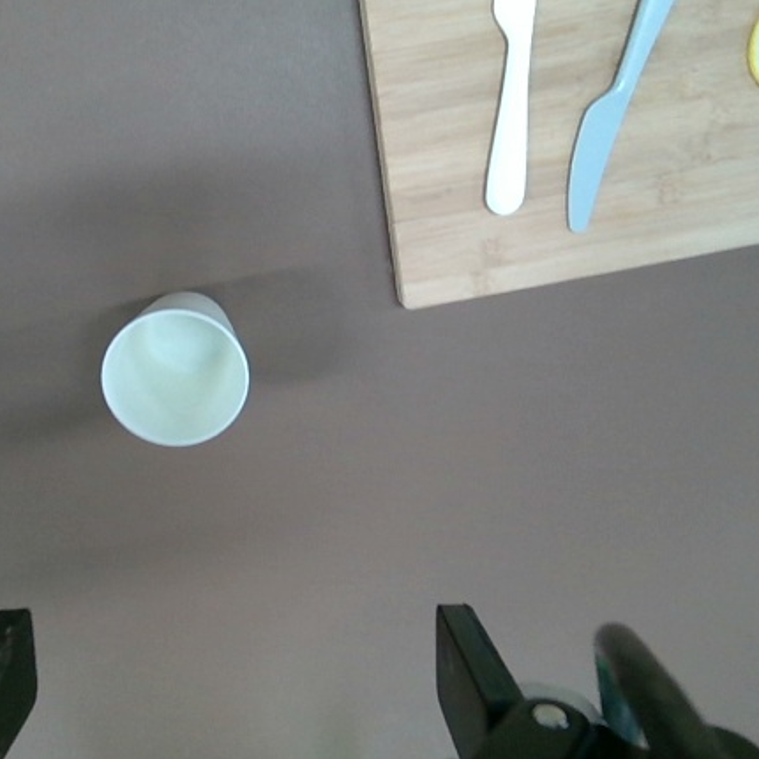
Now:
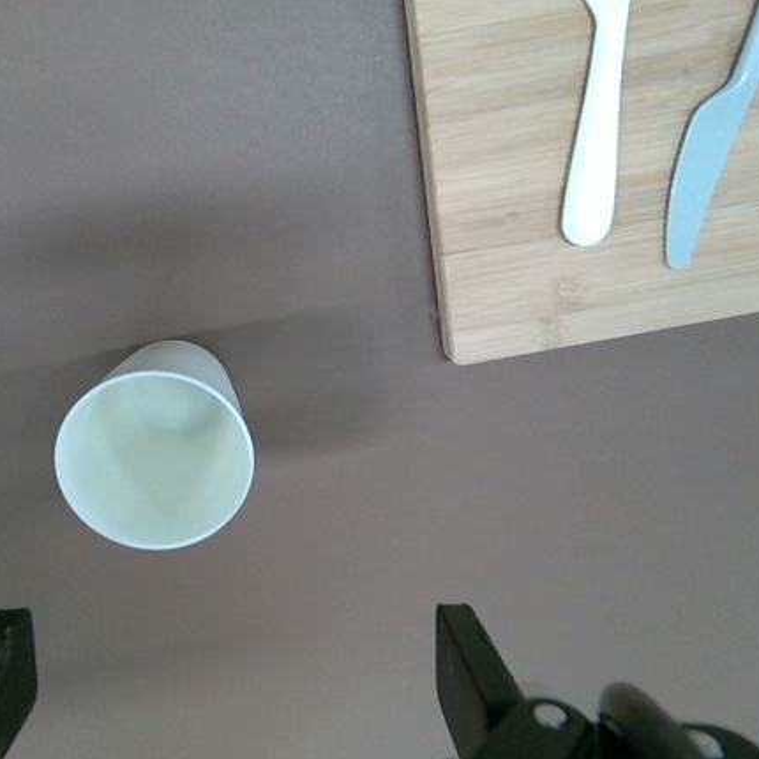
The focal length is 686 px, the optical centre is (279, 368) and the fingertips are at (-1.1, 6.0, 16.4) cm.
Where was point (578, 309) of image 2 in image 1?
[501, 264]
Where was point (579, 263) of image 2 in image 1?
[501, 228]
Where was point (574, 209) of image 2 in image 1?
[495, 186]
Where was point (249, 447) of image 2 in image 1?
[245, 369]
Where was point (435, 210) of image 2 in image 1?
[388, 188]
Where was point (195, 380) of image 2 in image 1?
[206, 317]
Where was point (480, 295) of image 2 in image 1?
[425, 254]
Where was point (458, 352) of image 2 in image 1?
[407, 298]
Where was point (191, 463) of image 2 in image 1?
[201, 385]
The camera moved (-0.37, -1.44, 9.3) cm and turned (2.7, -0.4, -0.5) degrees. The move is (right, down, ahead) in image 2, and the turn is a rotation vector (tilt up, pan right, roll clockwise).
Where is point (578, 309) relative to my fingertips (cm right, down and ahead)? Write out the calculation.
In image 1: (501, 264)
Lens distortion: small
With the camera's turn undone = (501, 264) rotated by (-2.7, 0.4, 0.5) degrees = (506, 299)
Parallax in x = 506 - 578 = -72 px
Pixels from centre = 506 - 279 = 227 px
Depth = (focal length · move right - pixels from centre · move ahead) / parallax = (686 · (-0.37) - 227 · 9.3) / (-72) = (-253.82 - 2111.1) / (-72) = -2364.92 / (-72) = 32.8 cm
Right of the camera = (x - centre x) · depth / focal length = (578 - 279) · 32.8 / 686 = 14.3 cm
Down from the camera = (y - centre y) · depth / focal length = (309 - 368) · 32.8 / 686 = -2.8 cm
Offset = (right, down, depth) - fingertips = (14.3, -2.8, 32.8) - (-1.1, 6.0, 16.4) = (15.4, -8.8, 16.4) cm
If I closed now, would that point be between the fingertips? no
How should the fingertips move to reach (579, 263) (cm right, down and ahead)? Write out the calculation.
In image 1: (501, 228)
Lens distortion: small
With the camera's turn undone = (501, 228) rotated by (-2.7, 0.4, 0.5) degrees = (505, 263)
Parallax in x = 505 - 579 = -74 px
Pixels from centre = 505 - 279 = 226 px
Depth = (focal length · move right - pixels from centre · move ahead) / parallax = (686 · (-0.37) - 226 · 9.3) / (-74) = (-253.82 - 2101.8) / (-74) = -2355.62 / (-74) = 31.8 cm
Right of the camera ≈ 14.1 cm
Down from the camera ≈ -4.9 cm
Offset = (right, down, depth) - fingertips = (14.1, -4.9, 31.8) - (-1.1, 6.0, 16.4) = (15.2, -10.9, 15.4) cm
If I closed now, would that point be between the fingertips? no
